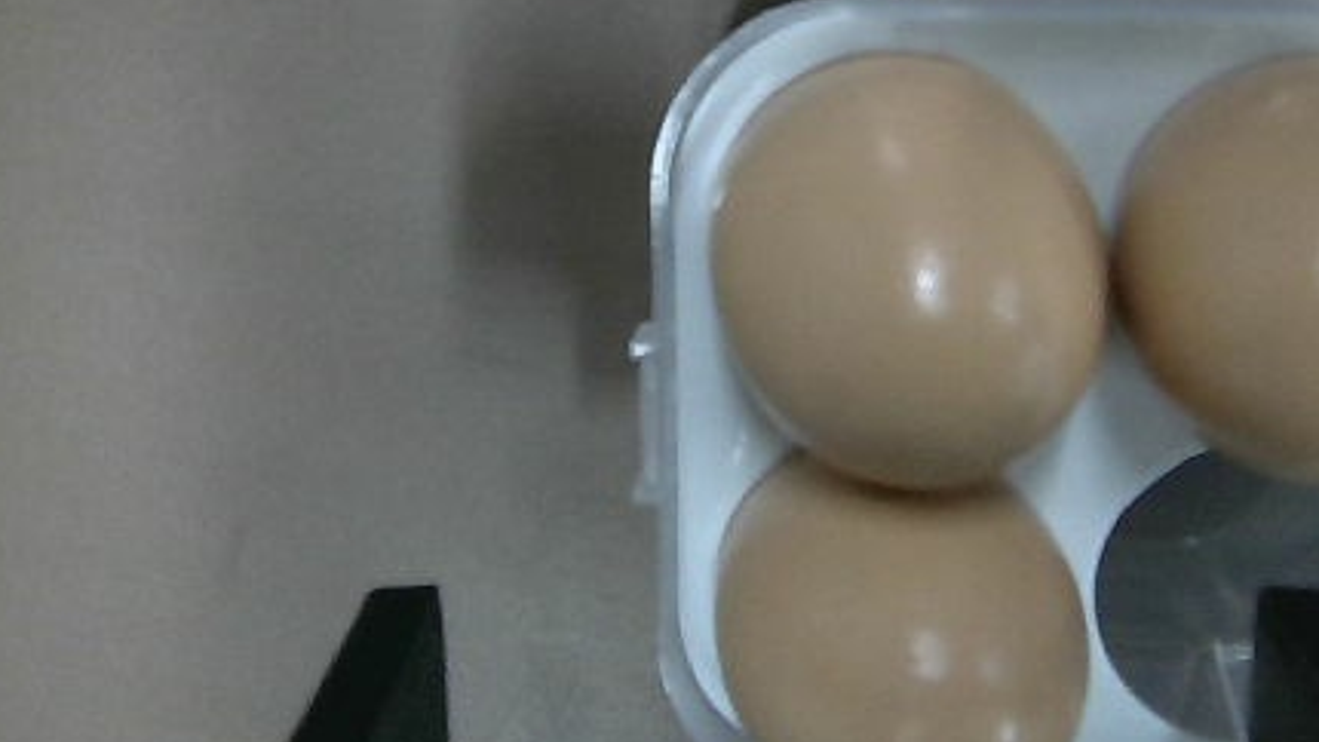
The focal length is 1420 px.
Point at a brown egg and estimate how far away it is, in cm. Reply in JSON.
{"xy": [900, 630], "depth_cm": 14.9}
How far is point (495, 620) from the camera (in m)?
0.218
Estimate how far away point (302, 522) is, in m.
0.217
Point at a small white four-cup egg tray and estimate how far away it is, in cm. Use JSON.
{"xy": [1099, 62], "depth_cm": 16.5}
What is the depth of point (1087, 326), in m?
0.151
